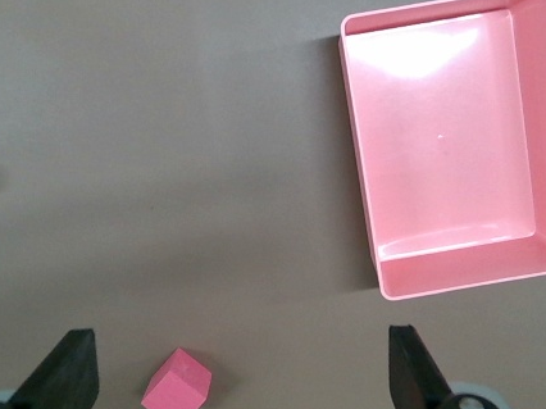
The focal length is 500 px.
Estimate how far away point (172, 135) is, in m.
0.640
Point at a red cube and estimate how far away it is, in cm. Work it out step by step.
Location: (177, 390)
Edge pixels: (157, 372), (199, 407)
Apparent span = √((199 - 157)² + (407 - 372)²) = 55 px
Real span ≈ 6.9 cm
Distance = focal length · real span / apparent span = 500 · 6.9 / 55 = 62.7 cm
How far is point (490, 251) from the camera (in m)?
0.633
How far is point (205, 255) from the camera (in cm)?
65.9
